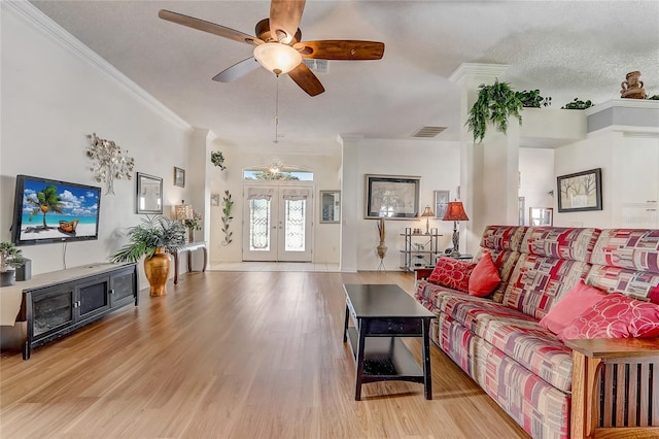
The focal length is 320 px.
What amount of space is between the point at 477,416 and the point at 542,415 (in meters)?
0.41

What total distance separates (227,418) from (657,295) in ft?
7.46

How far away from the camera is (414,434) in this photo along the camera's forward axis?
5.35 ft

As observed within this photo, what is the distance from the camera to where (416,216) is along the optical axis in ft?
23.5

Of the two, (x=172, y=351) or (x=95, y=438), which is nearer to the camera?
(x=95, y=438)

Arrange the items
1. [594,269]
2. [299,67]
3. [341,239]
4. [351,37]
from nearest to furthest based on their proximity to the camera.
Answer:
[594,269]
[299,67]
[351,37]
[341,239]

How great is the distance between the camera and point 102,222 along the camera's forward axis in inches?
153

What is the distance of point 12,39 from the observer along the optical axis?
2.67m

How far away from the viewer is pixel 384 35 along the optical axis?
309 centimetres

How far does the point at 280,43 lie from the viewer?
2.22 meters

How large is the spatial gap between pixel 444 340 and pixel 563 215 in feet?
10.8

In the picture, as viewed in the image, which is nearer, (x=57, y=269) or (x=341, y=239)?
(x=57, y=269)

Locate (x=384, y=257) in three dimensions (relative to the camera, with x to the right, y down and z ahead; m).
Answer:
(1.22, 0.83, 7.07)

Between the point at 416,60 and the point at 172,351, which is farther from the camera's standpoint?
the point at 416,60

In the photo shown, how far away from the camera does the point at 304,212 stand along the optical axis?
26.9 feet

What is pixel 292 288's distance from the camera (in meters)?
5.08

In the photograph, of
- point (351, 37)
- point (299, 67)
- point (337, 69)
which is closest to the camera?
point (299, 67)

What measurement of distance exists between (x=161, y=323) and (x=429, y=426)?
2.80 metres

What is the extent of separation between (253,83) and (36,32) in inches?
83.8

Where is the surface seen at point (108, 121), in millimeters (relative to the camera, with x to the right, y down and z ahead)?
(-2741, -1220, 3961)

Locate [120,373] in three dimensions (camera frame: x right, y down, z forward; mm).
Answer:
(-1460, 1078, 2234)

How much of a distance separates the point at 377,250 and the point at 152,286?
14.4ft

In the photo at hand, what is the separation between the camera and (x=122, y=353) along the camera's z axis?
2.55 metres
